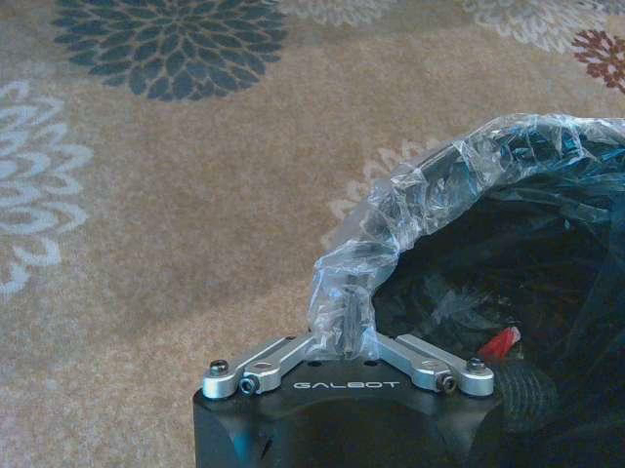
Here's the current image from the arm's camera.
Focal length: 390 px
camera range to the spot at <106, 123>	547 mm.
distance from camera to the spot at <28, 393>	388 mm.
camera depth of the spot at <297, 131>	603 mm.
distance camera to the spot at <236, 130>	583 mm.
lens-to-spot at <159, 120> distance	566 mm.
the spot at <290, 47> → the spot at <159, 120> length	279 mm.
